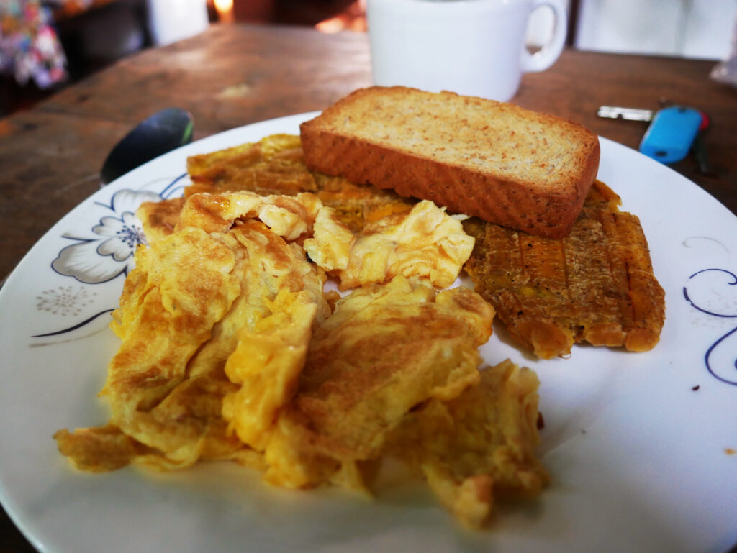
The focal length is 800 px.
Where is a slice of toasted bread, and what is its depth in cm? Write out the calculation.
Pixel: (459, 155)
Edge pixels: (302, 124), (591, 182)
Apparent size = √((591 − 302)² + (182 − 124)²) = 295 px
Actual size ≈ 11.5 cm
Depth = focal length × actual size / apparent size = 800 × 11.5 / 295 = 31.2 cm
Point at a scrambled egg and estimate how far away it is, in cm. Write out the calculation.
Pixel: (309, 345)
Edge pixels: (124, 294), (533, 408)
Apparent size = √((533 − 124)² + (408 − 294)²) = 425 px
Actual size ≈ 12.4 cm
Depth = focal length × actual size / apparent size = 800 × 12.4 / 425 = 23.3 cm
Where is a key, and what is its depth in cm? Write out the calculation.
Pixel: (662, 129)
Edge pixels: (599, 111), (694, 139)
Apparent size = √((694 − 599)² + (139 − 111)²) = 99 px
Actual size ≈ 4.3 cm
Depth = focal length × actual size / apparent size = 800 × 4.3 / 99 = 34.7 cm
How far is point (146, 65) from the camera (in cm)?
49.0
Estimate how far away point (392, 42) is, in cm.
37.4
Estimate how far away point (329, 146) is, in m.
0.323
